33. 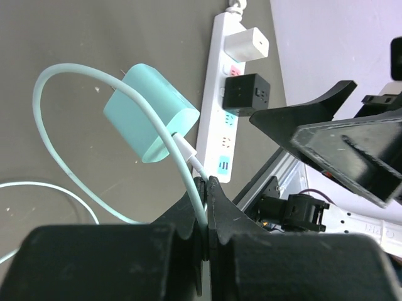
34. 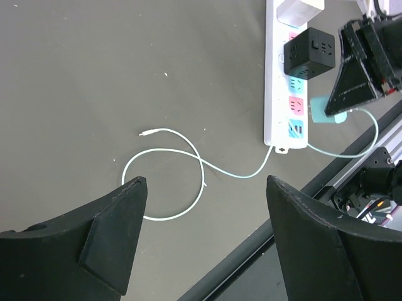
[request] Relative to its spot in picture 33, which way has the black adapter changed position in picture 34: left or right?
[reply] Right
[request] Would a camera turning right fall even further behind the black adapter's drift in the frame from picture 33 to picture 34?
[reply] No
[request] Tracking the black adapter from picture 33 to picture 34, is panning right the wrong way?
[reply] No
